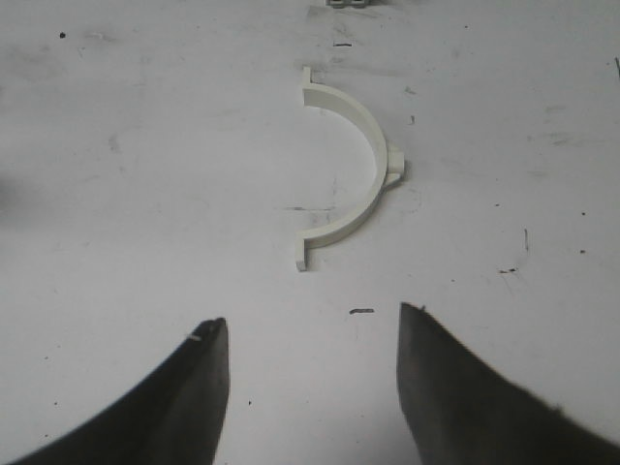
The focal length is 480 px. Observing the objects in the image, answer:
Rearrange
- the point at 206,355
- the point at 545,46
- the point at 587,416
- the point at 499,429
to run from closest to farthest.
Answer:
the point at 499,429
the point at 206,355
the point at 587,416
the point at 545,46

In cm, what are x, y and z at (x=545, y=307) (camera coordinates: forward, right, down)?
(30.2, 15.0, 5.4)

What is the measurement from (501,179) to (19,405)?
346 mm

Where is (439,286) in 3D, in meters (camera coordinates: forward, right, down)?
(0.310, 0.086, 0.042)

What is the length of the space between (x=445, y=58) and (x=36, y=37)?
0.343 m

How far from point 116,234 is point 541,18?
371mm

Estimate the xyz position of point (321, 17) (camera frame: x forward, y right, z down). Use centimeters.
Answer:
(40.3, 1.2, -17.1)

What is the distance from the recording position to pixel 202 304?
12.35 inches

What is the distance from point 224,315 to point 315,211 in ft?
0.308

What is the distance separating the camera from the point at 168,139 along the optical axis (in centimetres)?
36.4

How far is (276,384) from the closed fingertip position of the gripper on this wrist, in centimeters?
19.0

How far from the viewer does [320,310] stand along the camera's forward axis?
308 mm

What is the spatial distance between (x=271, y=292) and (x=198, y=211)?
8.0 centimetres

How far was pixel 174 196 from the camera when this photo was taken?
34.5 cm

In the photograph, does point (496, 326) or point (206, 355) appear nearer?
point (206, 355)

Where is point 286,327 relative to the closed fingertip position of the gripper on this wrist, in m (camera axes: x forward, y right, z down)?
(0.189, -0.016, 0.036)

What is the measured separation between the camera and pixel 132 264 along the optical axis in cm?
32.7

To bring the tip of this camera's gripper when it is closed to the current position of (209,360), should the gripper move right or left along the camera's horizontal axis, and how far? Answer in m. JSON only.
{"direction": "left", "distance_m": 0.022}

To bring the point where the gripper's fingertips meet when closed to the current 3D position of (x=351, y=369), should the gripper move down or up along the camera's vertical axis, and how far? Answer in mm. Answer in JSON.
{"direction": "down", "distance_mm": 59}

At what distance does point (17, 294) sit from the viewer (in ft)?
1.060

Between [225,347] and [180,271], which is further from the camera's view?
[180,271]

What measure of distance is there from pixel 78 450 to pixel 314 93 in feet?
1.051

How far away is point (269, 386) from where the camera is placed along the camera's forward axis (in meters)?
0.292

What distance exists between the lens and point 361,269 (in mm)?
317

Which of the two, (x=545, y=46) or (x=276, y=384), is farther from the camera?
(x=545, y=46)

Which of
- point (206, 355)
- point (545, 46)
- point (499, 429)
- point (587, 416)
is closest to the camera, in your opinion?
point (499, 429)

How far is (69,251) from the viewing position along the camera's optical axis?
333 mm
